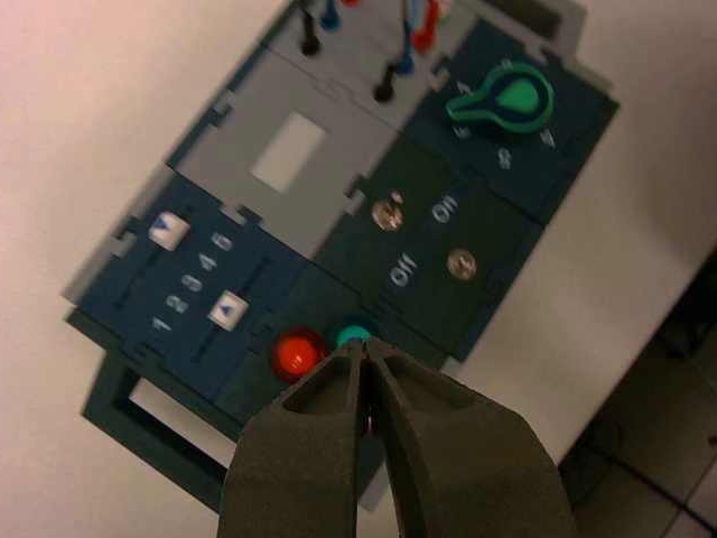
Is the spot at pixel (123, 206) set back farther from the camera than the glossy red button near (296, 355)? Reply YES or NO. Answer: YES
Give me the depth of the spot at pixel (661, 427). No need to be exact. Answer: 50 centimetres
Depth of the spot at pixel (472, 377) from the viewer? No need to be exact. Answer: 37 centimetres
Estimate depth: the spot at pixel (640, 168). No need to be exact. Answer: 41 centimetres
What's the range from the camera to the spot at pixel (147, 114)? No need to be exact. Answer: 39 centimetres
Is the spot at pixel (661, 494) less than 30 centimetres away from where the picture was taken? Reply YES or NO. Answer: NO
